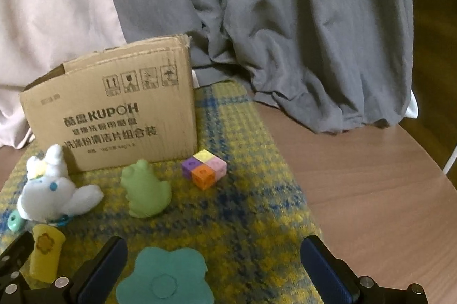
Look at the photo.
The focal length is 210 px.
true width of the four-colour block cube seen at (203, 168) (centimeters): 4.5
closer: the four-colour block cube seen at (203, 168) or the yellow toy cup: yellow toy cup
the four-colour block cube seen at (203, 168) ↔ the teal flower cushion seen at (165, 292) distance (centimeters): 14.6
